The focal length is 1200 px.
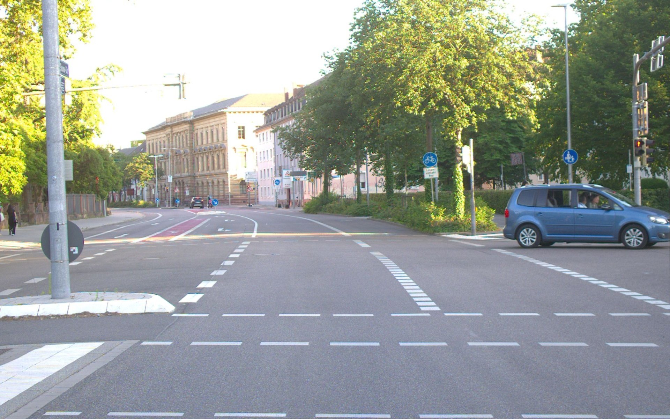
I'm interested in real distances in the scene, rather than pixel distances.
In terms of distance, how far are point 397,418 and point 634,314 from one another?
25.6 feet

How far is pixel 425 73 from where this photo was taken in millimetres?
41324

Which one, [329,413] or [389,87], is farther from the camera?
[389,87]

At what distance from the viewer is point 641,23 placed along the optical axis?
47059 millimetres

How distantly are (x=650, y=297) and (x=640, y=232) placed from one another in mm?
11890

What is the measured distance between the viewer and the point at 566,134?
53404 millimetres

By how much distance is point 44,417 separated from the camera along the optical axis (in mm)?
8155

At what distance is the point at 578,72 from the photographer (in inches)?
1860

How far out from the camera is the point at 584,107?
5259cm

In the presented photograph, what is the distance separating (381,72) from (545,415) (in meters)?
36.1

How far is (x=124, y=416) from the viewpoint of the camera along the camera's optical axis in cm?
828

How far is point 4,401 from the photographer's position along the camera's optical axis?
885 cm

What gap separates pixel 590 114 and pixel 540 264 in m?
23.7

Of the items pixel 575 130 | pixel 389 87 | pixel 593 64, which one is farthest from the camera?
pixel 575 130

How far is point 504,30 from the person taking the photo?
44431mm

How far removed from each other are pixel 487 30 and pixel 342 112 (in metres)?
26.2

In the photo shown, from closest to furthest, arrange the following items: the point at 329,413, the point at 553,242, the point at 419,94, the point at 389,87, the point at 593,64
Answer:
the point at 329,413 < the point at 553,242 < the point at 419,94 < the point at 389,87 < the point at 593,64

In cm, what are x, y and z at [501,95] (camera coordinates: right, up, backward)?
(587, 380, -4155)

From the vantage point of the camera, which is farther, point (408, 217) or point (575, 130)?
point (408, 217)

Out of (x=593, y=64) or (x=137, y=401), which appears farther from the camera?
(x=593, y=64)

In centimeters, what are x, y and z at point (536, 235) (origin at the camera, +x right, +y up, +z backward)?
(521, -76, -3051)

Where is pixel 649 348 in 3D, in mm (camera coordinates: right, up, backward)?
(3178, -1426, -11999)

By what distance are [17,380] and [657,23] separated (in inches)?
1594
